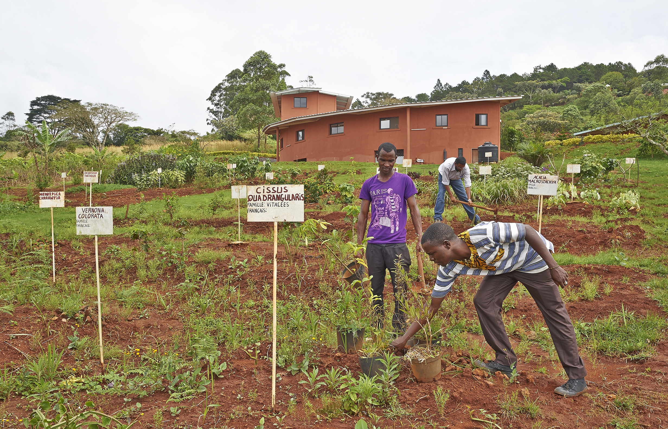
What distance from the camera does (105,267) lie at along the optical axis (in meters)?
6.77

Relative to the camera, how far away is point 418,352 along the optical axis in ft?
10.7

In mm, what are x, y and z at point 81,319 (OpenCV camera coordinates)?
(-2758, 1147, 4750)

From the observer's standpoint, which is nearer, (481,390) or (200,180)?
(481,390)

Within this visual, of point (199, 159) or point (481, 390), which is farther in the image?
point (199, 159)

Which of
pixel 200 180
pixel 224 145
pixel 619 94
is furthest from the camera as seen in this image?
pixel 619 94

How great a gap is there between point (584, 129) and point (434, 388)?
38.0 meters

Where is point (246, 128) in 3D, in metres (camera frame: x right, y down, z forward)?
(-7.95, -7.78, 39.47)

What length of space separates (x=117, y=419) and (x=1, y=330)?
240cm

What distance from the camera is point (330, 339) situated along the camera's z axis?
4.20 meters

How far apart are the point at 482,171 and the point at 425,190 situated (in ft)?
5.81

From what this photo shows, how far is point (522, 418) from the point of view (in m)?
2.89

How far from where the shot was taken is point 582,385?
3.16m

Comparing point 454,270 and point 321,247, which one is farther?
point 321,247

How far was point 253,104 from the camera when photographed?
125 feet

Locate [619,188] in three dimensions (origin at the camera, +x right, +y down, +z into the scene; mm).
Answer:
(8787, -810, 13391)

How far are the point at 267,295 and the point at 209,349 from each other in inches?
63.1

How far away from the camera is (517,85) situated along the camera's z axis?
221ft

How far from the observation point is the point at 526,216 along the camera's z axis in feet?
33.9

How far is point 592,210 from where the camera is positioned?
10.6 metres

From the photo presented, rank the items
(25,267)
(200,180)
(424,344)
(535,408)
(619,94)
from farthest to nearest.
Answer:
(619,94) → (200,180) → (25,267) → (424,344) → (535,408)

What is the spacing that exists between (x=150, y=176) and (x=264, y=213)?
52.7 feet

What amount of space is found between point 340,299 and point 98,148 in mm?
36670
